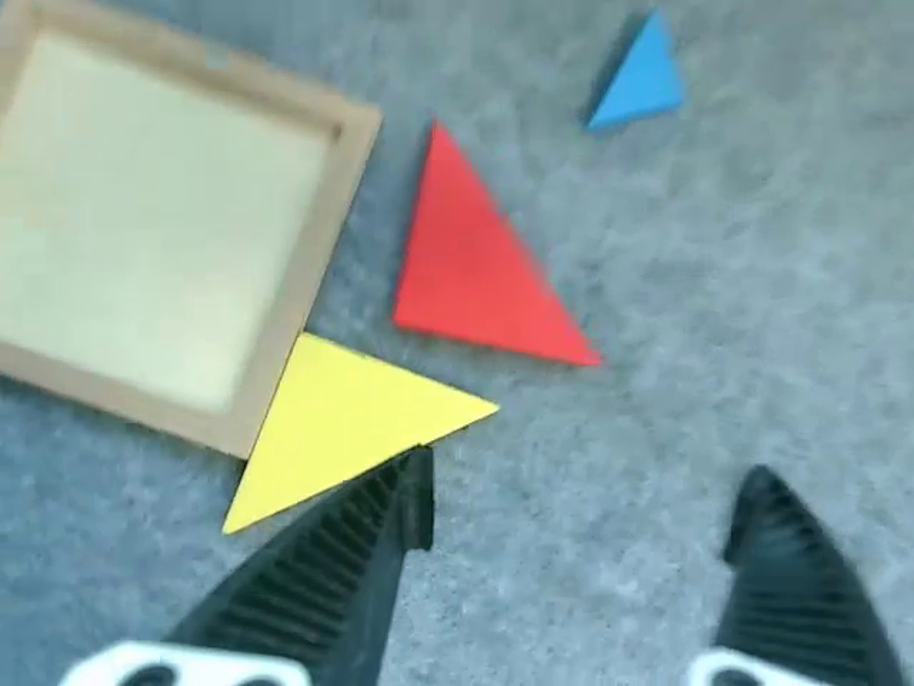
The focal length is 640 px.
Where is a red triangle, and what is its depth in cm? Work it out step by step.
Location: (477, 279)
Opposite edges: (396, 322), (519, 239)
Apparent size = sqrt((519 - 396)**2 + (322 - 239)**2) = 148 px
Real size ~ 5.0 cm
Distance from the camera = focal length * real size / apparent size = 640 * 5.0 / 148 = 21.6 cm
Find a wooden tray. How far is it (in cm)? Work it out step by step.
Location: (307, 286)
Opposite edges: (73, 399), (200, 39)
Apparent size = sqrt((200 - 73)**2 + (399 - 39)**2) = 382 px
Real size ~ 11.8 cm
Distance from the camera = focal length * real size / apparent size = 640 * 11.8 / 382 = 19.8 cm
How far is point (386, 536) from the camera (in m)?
0.103
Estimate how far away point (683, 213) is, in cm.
22.4
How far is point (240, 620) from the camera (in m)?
0.081
